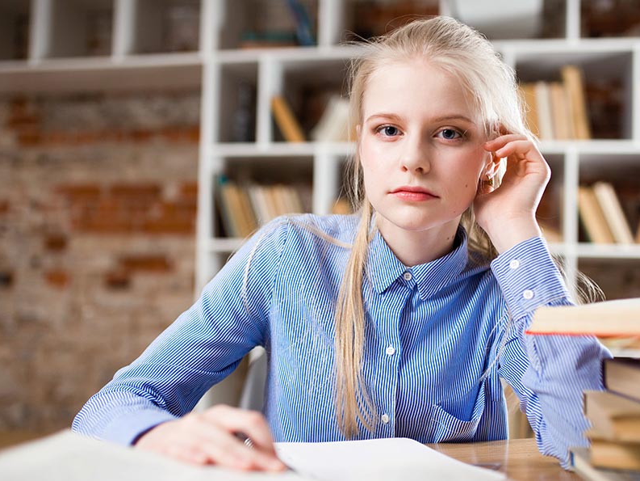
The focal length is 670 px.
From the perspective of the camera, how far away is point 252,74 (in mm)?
2914

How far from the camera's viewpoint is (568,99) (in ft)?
8.39

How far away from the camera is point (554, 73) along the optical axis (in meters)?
2.79

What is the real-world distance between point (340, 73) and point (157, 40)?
945 millimetres

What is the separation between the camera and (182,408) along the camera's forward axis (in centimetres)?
103

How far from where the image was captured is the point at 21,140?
3.45 metres

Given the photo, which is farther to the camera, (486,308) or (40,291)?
(40,291)

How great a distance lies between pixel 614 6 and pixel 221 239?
2.02 metres

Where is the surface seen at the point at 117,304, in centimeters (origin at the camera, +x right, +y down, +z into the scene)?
(-99, 31, 331)

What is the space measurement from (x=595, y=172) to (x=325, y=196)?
46.5 inches

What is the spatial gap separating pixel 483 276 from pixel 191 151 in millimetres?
2329

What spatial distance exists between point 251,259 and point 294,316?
5.1 inches

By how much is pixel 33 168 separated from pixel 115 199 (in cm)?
47

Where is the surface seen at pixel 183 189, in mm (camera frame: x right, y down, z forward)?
(-661, -247, 3274)

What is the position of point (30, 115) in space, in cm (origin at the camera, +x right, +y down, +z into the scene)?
(-146, -63, 345)

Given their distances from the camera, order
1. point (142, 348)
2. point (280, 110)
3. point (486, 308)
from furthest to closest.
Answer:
1. point (142, 348)
2. point (280, 110)
3. point (486, 308)

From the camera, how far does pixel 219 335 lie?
109 centimetres

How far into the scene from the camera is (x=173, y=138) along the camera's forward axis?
10.8 feet

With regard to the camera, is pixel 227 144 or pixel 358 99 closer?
pixel 358 99

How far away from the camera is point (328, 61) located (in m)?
2.79

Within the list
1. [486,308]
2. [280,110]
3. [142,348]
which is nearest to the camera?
[486,308]

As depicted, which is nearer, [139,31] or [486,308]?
[486,308]

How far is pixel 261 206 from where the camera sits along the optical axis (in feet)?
9.07
